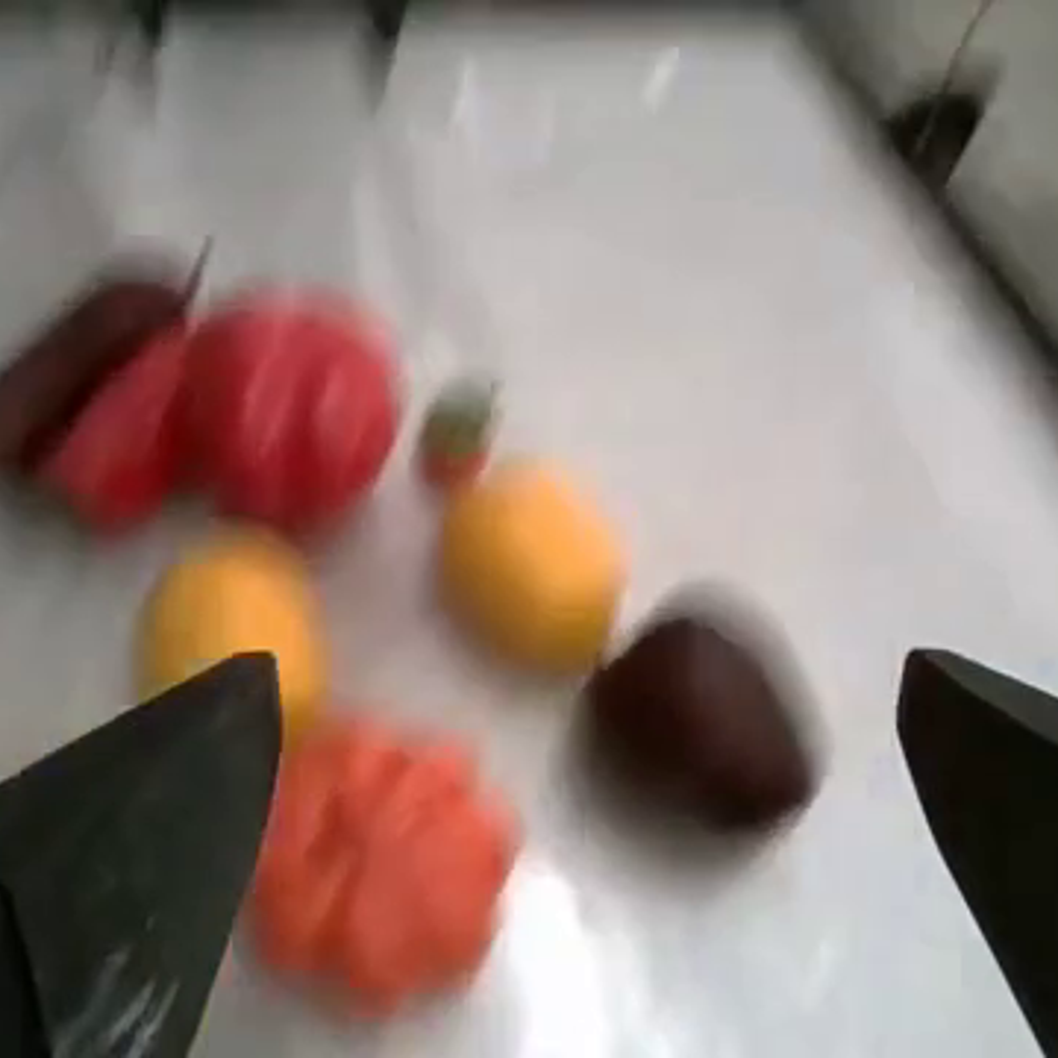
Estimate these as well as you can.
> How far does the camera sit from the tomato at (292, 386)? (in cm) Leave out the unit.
31.8
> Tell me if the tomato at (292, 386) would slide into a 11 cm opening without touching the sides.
Yes
